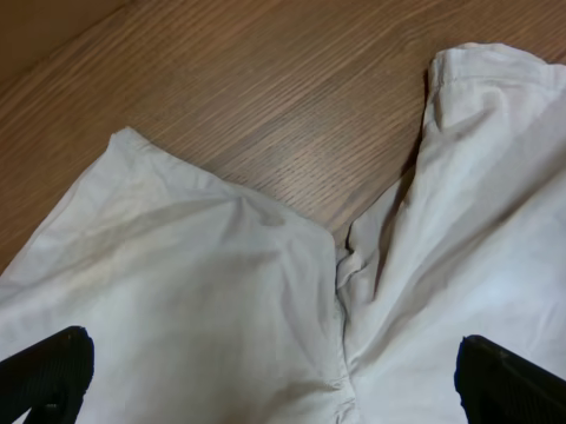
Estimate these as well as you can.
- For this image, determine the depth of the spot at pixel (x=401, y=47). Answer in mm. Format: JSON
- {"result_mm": 351}
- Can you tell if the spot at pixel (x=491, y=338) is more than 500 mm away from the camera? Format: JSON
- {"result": false}
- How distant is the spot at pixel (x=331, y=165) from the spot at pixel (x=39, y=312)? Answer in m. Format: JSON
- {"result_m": 0.283}
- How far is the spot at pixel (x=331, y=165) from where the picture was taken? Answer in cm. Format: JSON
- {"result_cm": 34.1}
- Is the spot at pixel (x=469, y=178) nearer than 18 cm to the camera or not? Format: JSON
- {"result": false}
